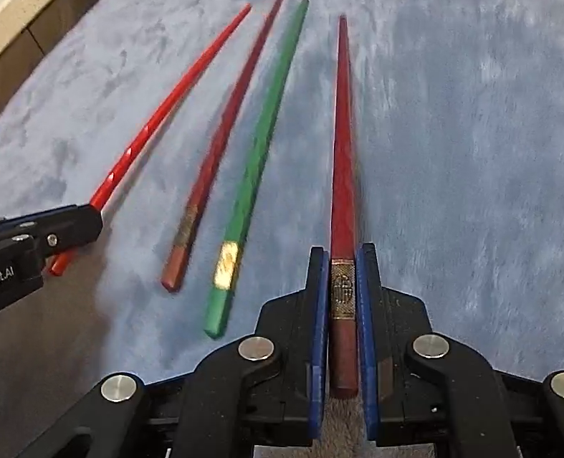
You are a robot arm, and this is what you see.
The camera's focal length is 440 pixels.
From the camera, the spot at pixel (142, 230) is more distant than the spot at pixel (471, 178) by 4.9 centimetres.
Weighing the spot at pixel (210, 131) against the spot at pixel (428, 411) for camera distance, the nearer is the spot at pixel (428, 411).
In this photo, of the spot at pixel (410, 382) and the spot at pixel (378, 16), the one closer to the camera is the spot at pixel (410, 382).
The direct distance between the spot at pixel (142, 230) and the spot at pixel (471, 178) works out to 15.5 centimetres.
